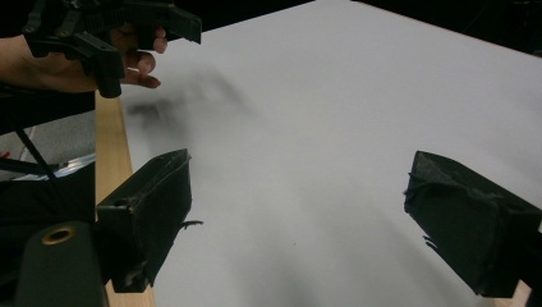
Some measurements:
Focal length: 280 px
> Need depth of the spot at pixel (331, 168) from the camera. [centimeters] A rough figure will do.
The camera is 26 cm from the spot at pixel (331, 168).
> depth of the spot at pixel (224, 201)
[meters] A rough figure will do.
Looks like 0.25 m.
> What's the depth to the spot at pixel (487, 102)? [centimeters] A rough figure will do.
That's 30 cm.
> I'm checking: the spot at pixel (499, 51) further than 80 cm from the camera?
No
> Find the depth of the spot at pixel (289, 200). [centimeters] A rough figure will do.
Somewhere near 24 cm.
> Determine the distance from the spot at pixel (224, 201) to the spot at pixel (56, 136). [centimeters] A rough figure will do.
Best guess: 167 cm.
